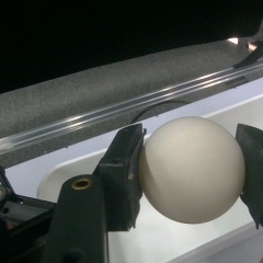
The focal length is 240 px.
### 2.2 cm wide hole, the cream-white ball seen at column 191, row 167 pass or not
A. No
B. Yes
A

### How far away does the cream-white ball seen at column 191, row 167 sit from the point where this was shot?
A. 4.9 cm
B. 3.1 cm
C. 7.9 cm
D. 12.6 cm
C

